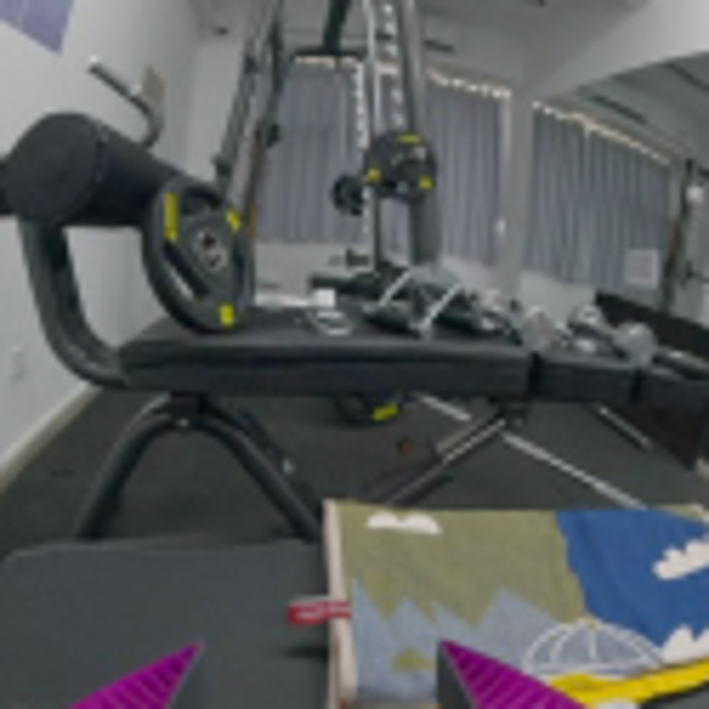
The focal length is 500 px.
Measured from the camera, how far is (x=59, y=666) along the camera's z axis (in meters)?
0.201

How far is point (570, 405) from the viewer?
9.049 ft

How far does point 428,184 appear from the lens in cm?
208.4

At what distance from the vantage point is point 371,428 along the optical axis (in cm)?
203.3

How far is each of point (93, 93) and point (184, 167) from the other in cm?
204.9

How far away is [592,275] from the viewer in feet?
16.306

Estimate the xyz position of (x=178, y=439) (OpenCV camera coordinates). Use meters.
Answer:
(-0.659, 0.301, 1.766)

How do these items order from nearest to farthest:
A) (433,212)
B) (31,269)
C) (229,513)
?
(31,269) < (229,513) < (433,212)

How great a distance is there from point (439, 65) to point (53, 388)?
417.1 centimetres

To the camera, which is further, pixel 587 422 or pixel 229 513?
pixel 587 422

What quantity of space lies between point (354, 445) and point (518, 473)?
2.059 feet

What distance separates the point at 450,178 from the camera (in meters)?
4.585

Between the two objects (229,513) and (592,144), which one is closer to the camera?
(229,513)

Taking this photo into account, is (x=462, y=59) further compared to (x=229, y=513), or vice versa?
(x=462, y=59)

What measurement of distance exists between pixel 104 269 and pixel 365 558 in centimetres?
229.5

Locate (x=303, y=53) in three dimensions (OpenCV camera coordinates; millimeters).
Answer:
(-312, -2210, 3064)

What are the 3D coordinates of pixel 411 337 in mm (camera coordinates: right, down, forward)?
(91, -30, 800)

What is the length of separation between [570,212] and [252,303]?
4.852 m

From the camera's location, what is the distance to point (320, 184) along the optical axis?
447.1 centimetres

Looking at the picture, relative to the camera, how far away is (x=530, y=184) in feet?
15.276

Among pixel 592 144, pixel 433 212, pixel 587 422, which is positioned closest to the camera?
pixel 433 212

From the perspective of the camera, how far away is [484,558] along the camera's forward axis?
321mm

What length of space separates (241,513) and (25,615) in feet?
3.746
